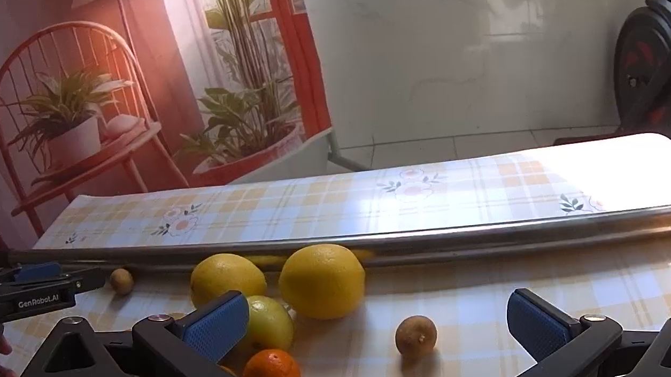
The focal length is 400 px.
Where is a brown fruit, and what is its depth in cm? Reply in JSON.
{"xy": [415, 333], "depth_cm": 24.1}
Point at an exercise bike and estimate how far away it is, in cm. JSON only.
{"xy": [670, 79], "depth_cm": 79.1}
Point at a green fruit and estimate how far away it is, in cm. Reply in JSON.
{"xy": [269, 325], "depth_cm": 25.0}
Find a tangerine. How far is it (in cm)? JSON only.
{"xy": [272, 371], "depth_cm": 22.2}
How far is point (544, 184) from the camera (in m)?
0.378
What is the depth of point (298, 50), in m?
1.067
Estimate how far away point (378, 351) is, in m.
0.263
